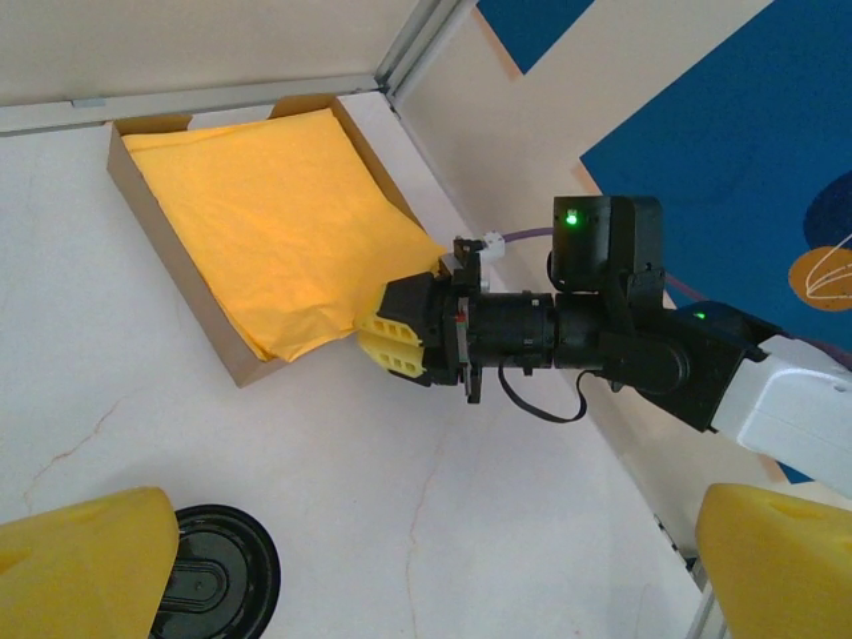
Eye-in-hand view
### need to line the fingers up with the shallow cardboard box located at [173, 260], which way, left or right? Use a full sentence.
The shallow cardboard box lies to the gripper's left.

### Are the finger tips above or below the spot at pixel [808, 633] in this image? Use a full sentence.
The finger tips appear above the spot at pixel [808, 633] in the image.

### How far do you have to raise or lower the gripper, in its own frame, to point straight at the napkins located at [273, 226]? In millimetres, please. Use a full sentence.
The up/down offset of the napkins located at [273, 226] from the tool axis, in the tool frame, is 45 mm down.

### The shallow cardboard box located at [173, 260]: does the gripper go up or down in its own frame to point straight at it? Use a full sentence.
For pointing at the shallow cardboard box located at [173, 260], the required vertical shift in the tool frame is down.

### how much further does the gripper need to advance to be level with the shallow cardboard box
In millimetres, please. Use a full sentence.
The approach-axis offset between the TCP and the shallow cardboard box is 301 mm.

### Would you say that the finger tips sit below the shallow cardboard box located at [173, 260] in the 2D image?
Yes.

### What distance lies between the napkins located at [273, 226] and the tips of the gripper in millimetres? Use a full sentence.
Measured from the fingertips, the napkins are 374 mm away.

